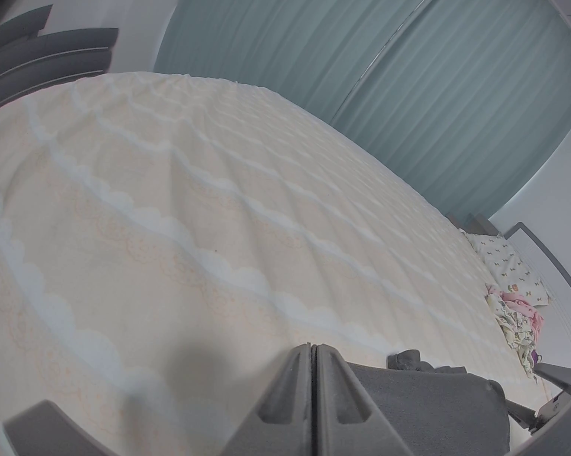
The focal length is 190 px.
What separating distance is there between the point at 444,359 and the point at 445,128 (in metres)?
1.604

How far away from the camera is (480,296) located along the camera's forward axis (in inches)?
14.04

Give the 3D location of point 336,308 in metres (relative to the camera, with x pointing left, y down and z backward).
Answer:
(-0.037, 0.060, -0.133)

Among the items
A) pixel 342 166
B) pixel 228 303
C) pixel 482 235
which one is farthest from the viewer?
pixel 482 235

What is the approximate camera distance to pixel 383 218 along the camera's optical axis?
32.6 cm

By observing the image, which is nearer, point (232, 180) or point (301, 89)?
point (232, 180)

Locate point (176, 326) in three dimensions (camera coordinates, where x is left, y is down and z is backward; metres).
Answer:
(0.054, 0.046, -0.081)

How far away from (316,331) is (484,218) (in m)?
2.187

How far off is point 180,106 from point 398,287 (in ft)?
1.337

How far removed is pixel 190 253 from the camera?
11.3 centimetres

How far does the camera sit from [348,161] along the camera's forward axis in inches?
20.66

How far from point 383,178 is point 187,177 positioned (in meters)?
0.665

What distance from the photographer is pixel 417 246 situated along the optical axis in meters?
0.324

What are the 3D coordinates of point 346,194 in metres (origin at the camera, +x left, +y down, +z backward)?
(-0.101, -0.057, -0.312)

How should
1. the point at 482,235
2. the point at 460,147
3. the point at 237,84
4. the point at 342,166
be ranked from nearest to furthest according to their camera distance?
the point at 342,166, the point at 237,84, the point at 482,235, the point at 460,147

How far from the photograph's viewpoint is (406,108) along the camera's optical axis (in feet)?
3.553

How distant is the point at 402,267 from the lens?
231 mm

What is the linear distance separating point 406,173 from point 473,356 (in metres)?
1.481

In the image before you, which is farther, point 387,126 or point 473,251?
point 387,126

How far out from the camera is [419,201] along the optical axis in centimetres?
82.5

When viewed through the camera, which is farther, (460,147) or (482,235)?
(460,147)

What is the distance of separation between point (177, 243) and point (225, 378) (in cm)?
8.1

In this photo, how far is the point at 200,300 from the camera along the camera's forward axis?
0.316 ft
